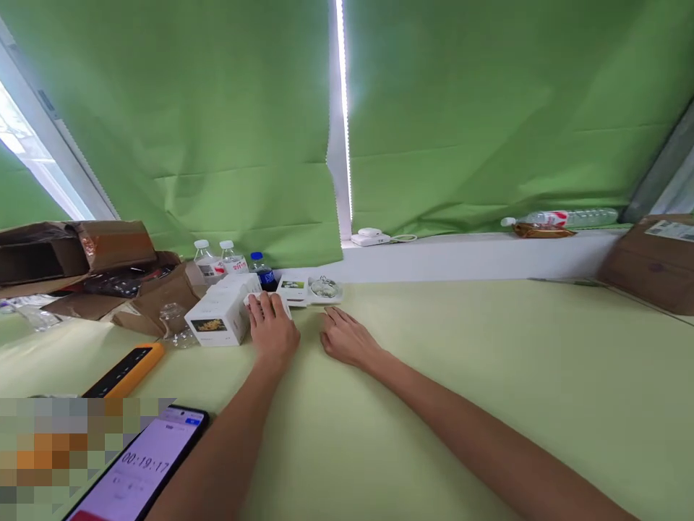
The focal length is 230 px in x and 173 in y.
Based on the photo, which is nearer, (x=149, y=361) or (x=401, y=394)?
(x=401, y=394)

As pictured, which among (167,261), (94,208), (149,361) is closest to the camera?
(149,361)

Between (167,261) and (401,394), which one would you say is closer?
(401,394)

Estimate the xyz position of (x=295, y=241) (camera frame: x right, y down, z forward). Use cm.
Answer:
(-13.8, -6.8, 58.4)

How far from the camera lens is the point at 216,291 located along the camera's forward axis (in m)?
0.47

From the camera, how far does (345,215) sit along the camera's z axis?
2.031ft

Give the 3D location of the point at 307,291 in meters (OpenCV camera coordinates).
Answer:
(-0.108, 0.109, 0.593)

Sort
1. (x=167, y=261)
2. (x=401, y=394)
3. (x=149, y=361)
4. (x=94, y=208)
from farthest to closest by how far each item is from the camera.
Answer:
1. (x=94, y=208)
2. (x=167, y=261)
3. (x=149, y=361)
4. (x=401, y=394)

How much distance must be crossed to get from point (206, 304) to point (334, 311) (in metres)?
0.26

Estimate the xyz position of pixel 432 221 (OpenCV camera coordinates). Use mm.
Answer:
(232, -146, 668)

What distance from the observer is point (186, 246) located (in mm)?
673

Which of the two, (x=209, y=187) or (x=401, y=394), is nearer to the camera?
(x=401, y=394)

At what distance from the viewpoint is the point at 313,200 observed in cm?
55.3

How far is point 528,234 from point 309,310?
560mm

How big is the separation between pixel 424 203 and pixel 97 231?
0.73 m

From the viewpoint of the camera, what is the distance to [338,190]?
57.1 cm

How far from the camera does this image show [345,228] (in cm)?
63.9

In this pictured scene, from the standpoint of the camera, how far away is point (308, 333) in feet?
1.48

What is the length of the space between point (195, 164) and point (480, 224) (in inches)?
30.16

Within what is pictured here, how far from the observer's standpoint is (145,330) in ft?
1.49

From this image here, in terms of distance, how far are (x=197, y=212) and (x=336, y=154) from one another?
40.9 centimetres

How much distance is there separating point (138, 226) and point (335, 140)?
515 millimetres

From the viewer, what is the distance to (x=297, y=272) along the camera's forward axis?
64.4 centimetres
